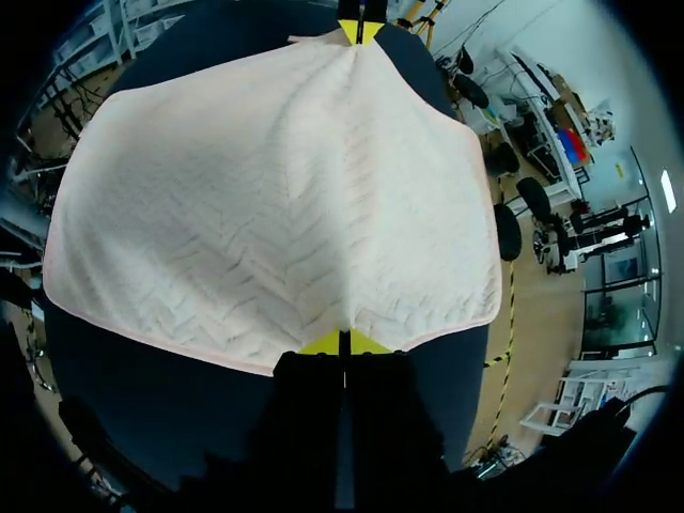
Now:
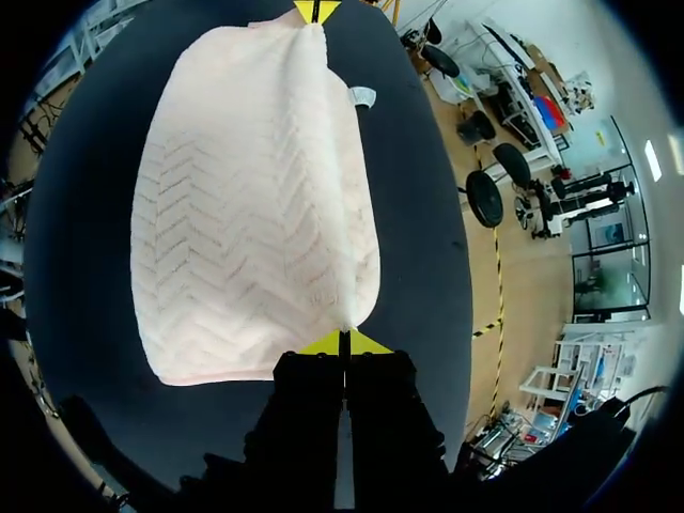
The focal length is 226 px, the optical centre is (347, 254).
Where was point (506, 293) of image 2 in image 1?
[516, 327]
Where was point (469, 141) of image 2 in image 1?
[494, 173]
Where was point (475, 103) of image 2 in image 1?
[501, 134]
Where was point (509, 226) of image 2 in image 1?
[526, 260]
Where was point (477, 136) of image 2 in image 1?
[501, 168]
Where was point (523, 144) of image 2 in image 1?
[545, 177]
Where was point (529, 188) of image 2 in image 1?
[548, 222]
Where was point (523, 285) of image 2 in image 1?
[534, 320]
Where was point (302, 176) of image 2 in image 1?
[362, 203]
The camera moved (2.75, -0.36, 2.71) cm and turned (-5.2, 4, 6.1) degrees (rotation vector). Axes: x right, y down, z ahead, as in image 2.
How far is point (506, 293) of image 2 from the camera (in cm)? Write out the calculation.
In image 1: (516, 327)
Lens distortion: too large to triangulate
Depth by eye ≈ 149.0 cm
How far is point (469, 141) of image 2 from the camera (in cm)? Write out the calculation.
In image 1: (494, 173)
Lens distortion: too large to triangulate
Depth by eye ≈ 143.1 cm
